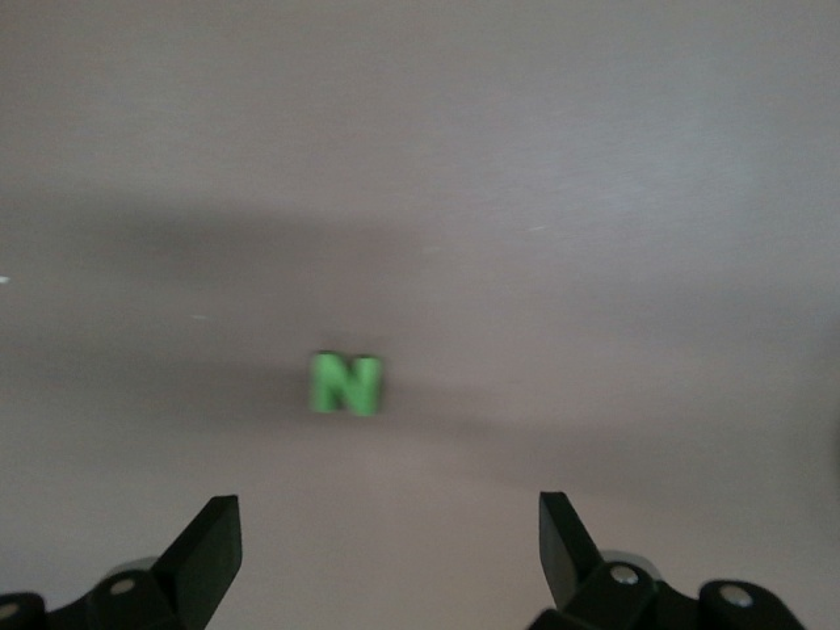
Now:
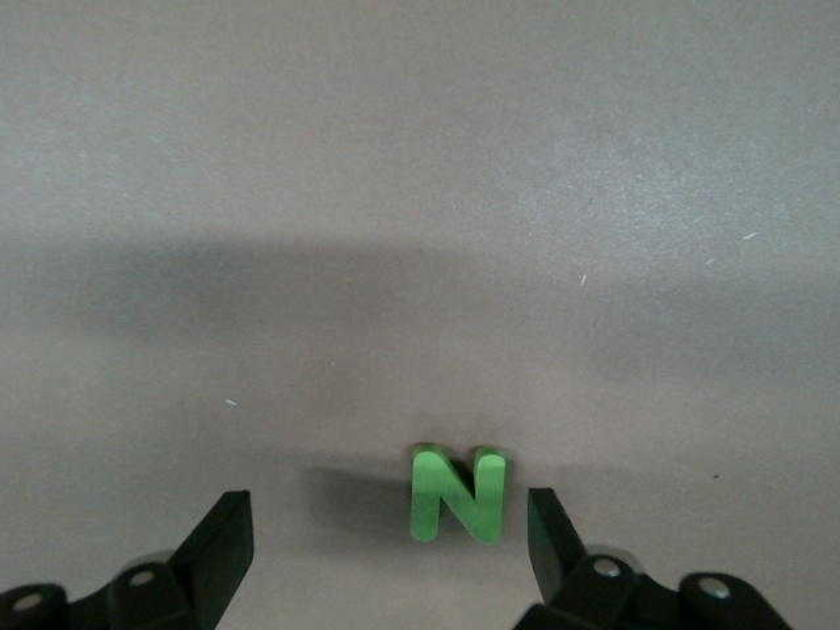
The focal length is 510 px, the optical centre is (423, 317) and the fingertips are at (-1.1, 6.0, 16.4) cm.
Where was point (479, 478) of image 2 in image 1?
[361, 374]
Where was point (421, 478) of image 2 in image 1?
[321, 372]
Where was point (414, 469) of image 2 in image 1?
[315, 366]
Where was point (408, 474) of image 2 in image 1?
[313, 371]
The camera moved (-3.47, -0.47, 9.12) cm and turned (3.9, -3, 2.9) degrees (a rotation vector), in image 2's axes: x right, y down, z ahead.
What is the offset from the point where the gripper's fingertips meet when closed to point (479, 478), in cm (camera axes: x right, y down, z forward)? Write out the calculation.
Match in image 1: (361, 374)
Lens distortion: small
With the camera's turn undone = (361, 374) rotated by (-3.9, 3, -2.9) degrees = (391, 412)
Disparity in x = 391 − 479 = -88 px
Pixels from centre = 391 − 423 = -32 px
Depth = (focal length × move right − pixels from centre × move ahead) / disparity = (510 × (-3.47) − (-32) × 9.12) / (-88) = (-1769.7 − (-291.84)) / (-88) = -1477.86 / (-88) = 16.8 cm
Right of the camera = (x − centre x) × depth / focal length = (479 − 423) × 16.8 / 510 = 1.8 cm
Down from the camera = (y − centre y) × depth / focal length = (478 − 317) × 16.8 / 510 = 5.3 cm
From the fingertips = (right, down, depth) − fingertips = (1.8, 5.3, 16.8) − (-1.1, 6.0, 16.4) = (2.9, -0.7, 0.4) cm
Between the fingers? maybe
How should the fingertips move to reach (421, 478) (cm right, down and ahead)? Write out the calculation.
Match in image 1: (321, 372)
Lens distortion: small
With the camera's turn undone = (321, 372) rotated by (-3.9, 3, -2.9) degrees = (351, 411)
Disparity in x = 351 − 421 = -70 px
Pixels from centre = 351 − 423 = -72 px
Depth = (focal length × move right − pixels from centre × move ahead) / disparity = (510 × (-3.47) − (-72) × 9.12) / (-70) = (-1769.7 − (-656.64)) / (-70) = -1113.06 / (-70) = 15.9 cm
Right of the camera = (x − centre x) × depth / focal length = (421 − 423) × 15.9 / 510 = -0.1 cm
Down from the camera = (y − centre y) × depth / focal length = (478 − 317) × 15.9 / 510 = 5.0 cm
From the fingertips = (right, down, depth) − fingertips = (-0.1, 5.0, 15.9) − (-1.1, 6.0, 16.4) = (1.0, -1.0, -0.5) cm
Between the fingers? yes
